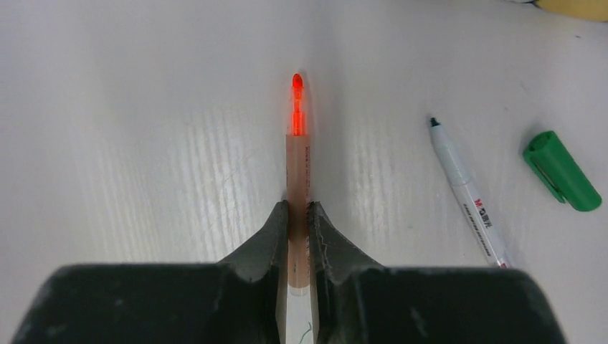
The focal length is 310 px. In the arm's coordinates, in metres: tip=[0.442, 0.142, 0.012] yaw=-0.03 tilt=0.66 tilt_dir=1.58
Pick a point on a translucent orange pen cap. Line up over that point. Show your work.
Translucent orange pen cap: at (298, 129)
Where the gripper would land: (299, 206)
Offset right in the image: about 0.000 m
Offset up in the image: about 0.038 m
Image right, in the arm's axes = (cos(yaw), sin(yaw)) = (cos(-0.03), sin(-0.03)) = (1.000, -0.030)
Image up, in the arm's axes = (-sin(yaw), cos(yaw)) = (0.030, 1.000)
Move = offset right * image right + offset up * image up = 0.000 * (1.000, -0.030) + 0.038 * (0.030, 1.000) = (0.001, 0.038) m
New position = tip + move = (0.442, 0.142) + (0.001, 0.038) = (0.443, 0.180) m
Distance to move = sqrt(0.001^2 + 0.038^2) = 0.038 m
Lined up before moving (within 0.02 m)? 0.038 >= 0.02, so no
